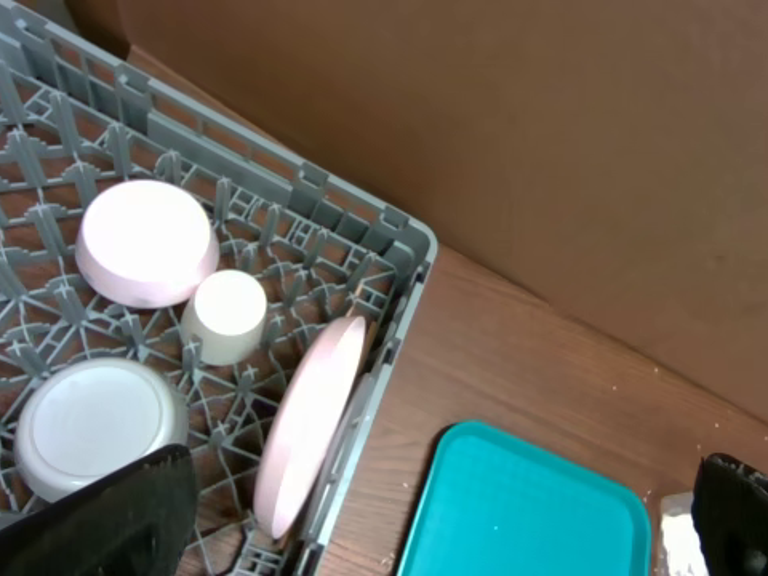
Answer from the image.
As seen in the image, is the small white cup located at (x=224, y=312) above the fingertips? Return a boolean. True.
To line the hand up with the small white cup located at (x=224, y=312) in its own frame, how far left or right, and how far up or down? Left: 185 millimetres, down: 134 millimetres.
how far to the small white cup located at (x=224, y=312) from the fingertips Roughly 381 millimetres.
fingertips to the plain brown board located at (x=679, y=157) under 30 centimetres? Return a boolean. False
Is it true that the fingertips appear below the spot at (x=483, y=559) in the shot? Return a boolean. False.
